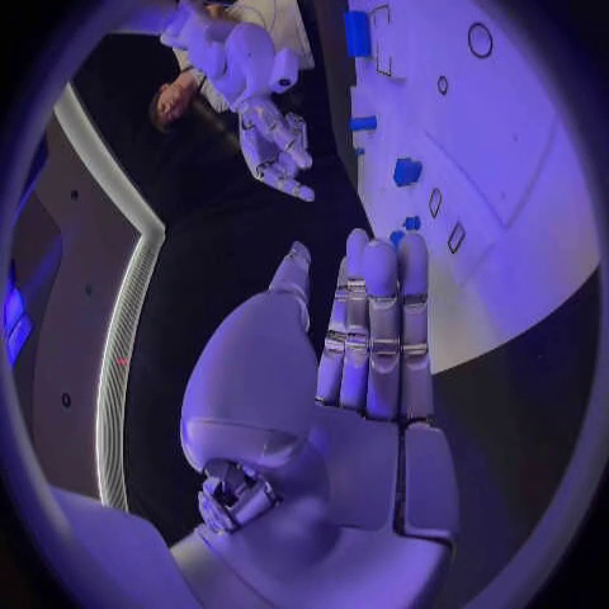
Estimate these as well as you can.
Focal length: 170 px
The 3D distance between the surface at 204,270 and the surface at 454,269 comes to 1103 millimeters.
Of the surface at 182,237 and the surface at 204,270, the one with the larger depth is the surface at 182,237.
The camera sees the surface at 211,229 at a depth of 1076 millimeters.
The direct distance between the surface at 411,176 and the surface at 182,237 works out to 1531 millimeters.
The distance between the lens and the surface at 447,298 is 148 millimeters.
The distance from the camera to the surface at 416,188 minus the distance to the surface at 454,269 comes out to 30 millimeters.
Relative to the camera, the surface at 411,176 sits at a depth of 144 millimeters.
